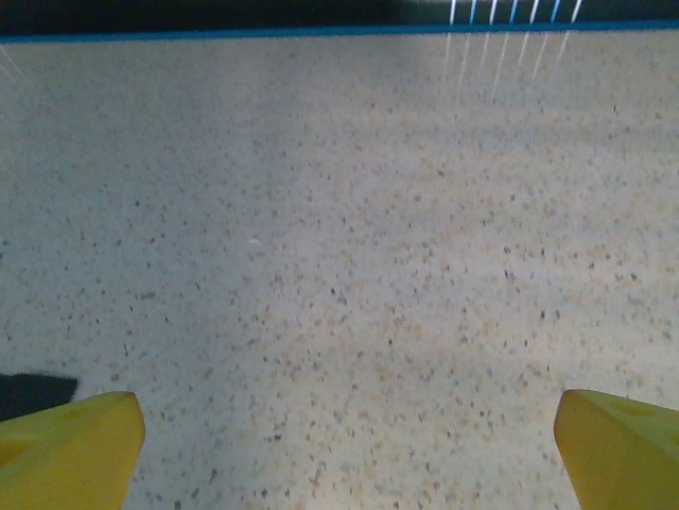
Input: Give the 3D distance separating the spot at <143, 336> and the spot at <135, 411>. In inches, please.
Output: Approx. 4.7 in
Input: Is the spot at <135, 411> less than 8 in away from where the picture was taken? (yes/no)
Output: Yes
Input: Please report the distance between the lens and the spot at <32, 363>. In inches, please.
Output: Approx. 7.7 in
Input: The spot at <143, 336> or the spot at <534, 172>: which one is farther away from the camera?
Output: The spot at <534, 172>
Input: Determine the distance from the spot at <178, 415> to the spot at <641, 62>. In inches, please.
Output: Approx. 15.7 in
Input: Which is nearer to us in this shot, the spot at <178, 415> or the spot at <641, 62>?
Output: The spot at <178, 415>
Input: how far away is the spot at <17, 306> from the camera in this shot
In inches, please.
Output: Approx. 8.6 in
